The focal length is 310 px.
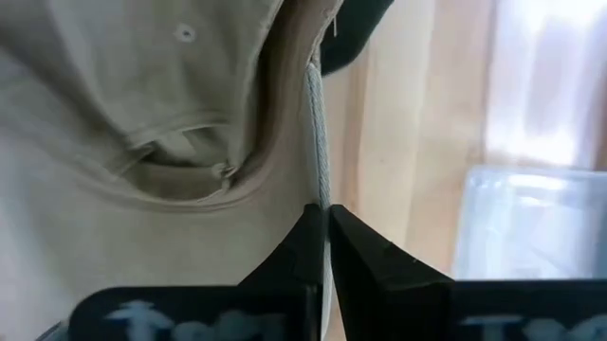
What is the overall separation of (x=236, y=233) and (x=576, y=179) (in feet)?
0.888

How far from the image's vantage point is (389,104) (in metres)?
0.214

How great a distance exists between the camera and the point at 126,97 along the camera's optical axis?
176mm

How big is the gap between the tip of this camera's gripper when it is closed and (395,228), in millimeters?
131

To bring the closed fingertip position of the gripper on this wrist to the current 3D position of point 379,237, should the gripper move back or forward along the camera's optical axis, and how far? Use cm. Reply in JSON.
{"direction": "back", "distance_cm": 2.8}

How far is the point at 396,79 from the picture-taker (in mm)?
213

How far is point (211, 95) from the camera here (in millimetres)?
180

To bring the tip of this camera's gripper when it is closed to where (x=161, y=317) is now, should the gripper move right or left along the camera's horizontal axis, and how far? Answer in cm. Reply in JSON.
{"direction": "left", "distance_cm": 2.7}

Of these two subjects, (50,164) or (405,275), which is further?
(50,164)

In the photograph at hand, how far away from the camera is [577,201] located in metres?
0.250

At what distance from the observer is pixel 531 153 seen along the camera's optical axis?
9.38 inches

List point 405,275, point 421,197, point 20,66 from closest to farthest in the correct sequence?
point 405,275
point 20,66
point 421,197

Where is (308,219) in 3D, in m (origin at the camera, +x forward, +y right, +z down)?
(0.092, 0.002, 0.015)

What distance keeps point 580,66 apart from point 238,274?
11.76 inches

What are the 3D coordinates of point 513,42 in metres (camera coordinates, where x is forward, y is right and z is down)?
(0.226, 0.156, -0.094)

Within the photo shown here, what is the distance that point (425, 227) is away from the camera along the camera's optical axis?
0.751 feet

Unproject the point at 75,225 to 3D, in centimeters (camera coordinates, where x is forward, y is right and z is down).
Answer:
(18.4, -13.6, 3.4)

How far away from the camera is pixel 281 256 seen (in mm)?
70

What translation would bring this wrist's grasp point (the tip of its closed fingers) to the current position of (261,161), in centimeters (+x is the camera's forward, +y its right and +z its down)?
(7.2, -3.4, -2.3)

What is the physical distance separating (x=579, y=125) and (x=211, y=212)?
289 mm

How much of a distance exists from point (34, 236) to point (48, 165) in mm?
44

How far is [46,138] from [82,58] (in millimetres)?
50

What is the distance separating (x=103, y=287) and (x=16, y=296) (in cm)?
5.0

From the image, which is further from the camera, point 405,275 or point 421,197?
point 421,197

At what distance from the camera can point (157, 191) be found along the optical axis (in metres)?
0.184

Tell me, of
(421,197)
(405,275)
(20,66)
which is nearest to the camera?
(405,275)

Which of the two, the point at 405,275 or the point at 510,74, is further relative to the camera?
the point at 510,74
